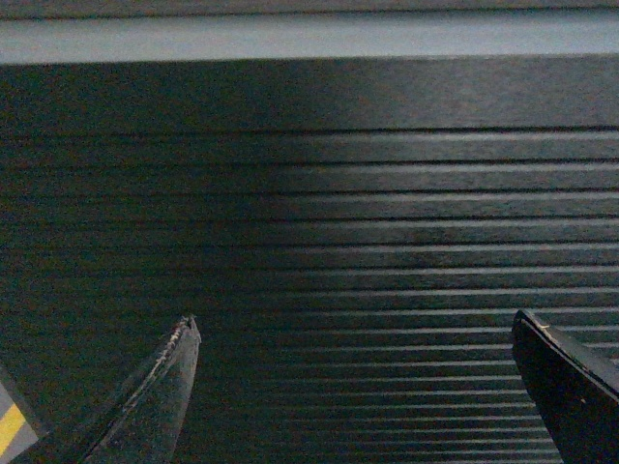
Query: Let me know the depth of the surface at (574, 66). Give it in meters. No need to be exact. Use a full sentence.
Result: Seen from the camera, the surface at (574, 66) lies at a depth of 0.22 m.
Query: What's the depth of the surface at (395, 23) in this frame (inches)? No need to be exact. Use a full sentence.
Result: Looking through the camera, the surface at (395, 23) is about 9 in away.
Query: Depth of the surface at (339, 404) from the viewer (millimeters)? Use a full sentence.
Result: The z-distance from the camera to the surface at (339, 404) is 381 mm.
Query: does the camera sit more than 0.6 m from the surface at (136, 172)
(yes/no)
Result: no
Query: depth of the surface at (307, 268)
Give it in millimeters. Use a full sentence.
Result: From where the picture was taken, the surface at (307, 268) is about 303 mm away.
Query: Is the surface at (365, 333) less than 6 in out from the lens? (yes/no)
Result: no
